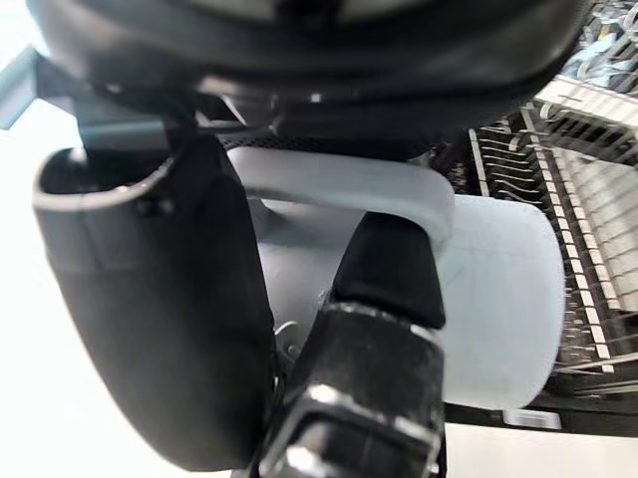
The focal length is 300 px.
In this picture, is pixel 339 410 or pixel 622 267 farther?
pixel 622 267

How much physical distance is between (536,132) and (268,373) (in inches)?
24.63

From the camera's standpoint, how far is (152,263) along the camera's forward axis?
50mm

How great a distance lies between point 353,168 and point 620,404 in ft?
1.498

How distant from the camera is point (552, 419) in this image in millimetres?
303

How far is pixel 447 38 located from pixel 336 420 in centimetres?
6.3

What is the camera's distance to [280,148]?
79 millimetres

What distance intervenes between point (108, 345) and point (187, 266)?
0.062 ft

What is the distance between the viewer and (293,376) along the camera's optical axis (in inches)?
2.26

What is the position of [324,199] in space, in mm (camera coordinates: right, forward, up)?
(0, 71, 11)

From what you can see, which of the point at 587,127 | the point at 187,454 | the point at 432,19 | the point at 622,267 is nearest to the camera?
the point at 432,19

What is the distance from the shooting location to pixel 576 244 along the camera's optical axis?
408mm

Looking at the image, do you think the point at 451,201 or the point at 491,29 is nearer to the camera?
the point at 491,29

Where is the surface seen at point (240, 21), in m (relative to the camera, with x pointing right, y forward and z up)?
(-0.011, 0.041, 0.031)

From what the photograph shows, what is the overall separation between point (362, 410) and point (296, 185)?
0.160 feet

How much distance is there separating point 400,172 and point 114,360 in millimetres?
69

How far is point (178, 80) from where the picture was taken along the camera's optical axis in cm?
4.8

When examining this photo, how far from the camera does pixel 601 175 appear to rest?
0.531 m

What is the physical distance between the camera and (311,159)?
0.072m

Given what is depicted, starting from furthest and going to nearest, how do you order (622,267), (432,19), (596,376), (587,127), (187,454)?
(587,127)
(622,267)
(596,376)
(187,454)
(432,19)

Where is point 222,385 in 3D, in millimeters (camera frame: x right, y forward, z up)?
(-21, 62, -29)

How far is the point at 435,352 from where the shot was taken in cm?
5.7
